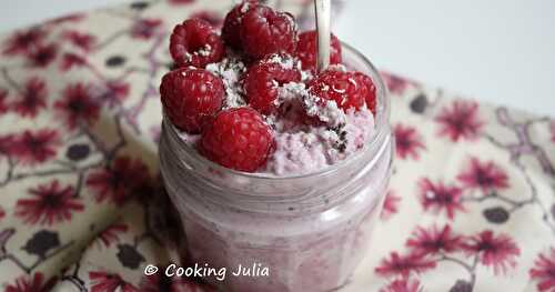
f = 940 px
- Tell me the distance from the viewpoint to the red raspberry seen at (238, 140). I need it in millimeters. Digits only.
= 279
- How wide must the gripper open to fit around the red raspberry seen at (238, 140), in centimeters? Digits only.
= 2
